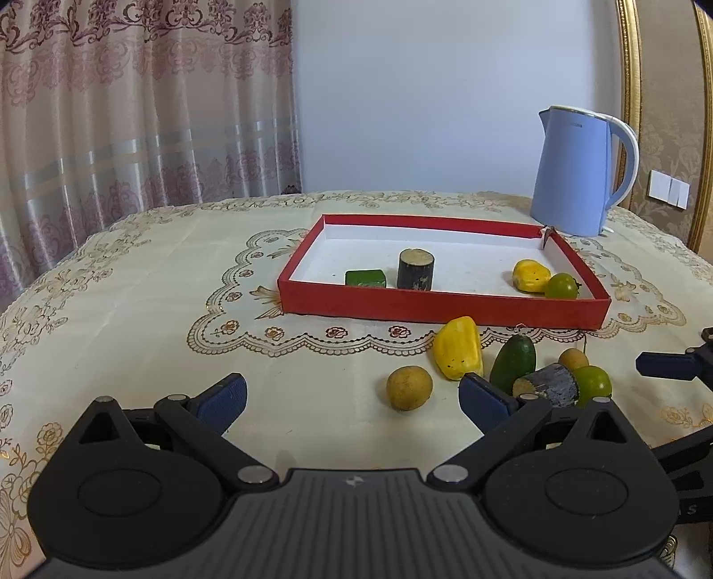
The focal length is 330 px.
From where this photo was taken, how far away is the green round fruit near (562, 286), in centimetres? Looks like 28.4 centimetres.
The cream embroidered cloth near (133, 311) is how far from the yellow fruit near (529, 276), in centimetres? Roughly 42.6 centimetres.
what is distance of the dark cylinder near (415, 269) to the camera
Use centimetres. Approximately 30.5 centimetres.
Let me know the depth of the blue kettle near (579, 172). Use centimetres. It's about 45.5 centimetres away.
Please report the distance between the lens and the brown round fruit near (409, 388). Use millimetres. 196 millimetres from the camera.
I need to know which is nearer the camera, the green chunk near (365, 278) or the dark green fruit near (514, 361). The dark green fruit is in front.
